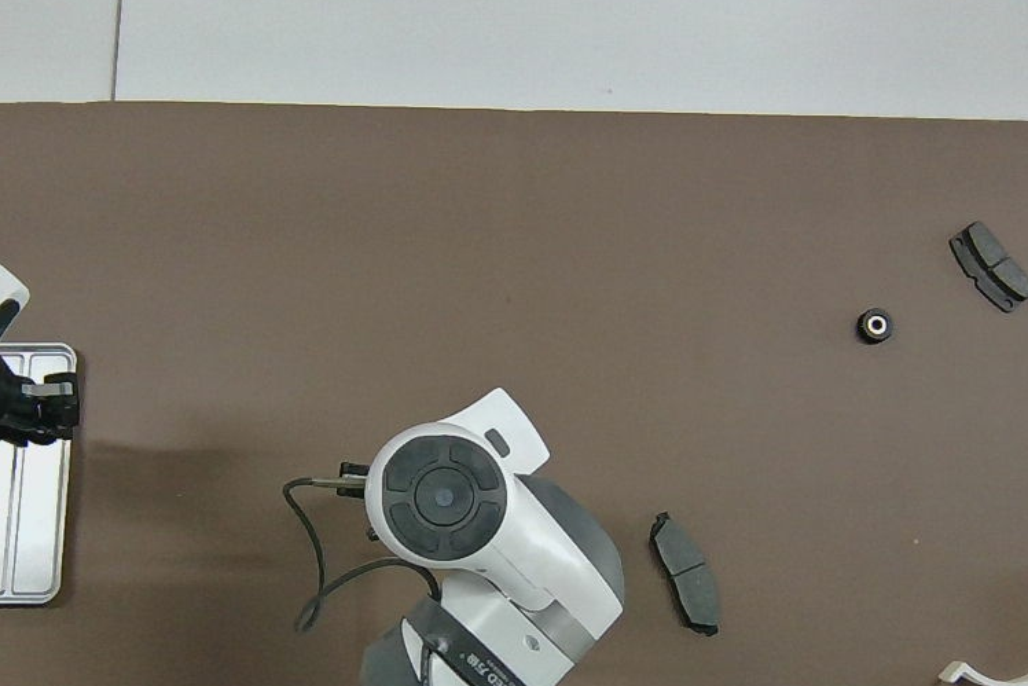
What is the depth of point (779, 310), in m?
0.904
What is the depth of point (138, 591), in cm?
85.8
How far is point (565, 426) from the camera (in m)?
0.885
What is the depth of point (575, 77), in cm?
93.8
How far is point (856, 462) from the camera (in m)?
0.888
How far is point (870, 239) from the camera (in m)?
0.917
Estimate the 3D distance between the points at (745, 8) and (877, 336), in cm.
36.5
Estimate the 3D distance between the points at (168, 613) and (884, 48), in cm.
88.9
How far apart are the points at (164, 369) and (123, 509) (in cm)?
13.7
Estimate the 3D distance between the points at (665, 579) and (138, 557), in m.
0.484
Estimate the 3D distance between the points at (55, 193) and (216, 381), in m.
0.250
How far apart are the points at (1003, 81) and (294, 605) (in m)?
0.865
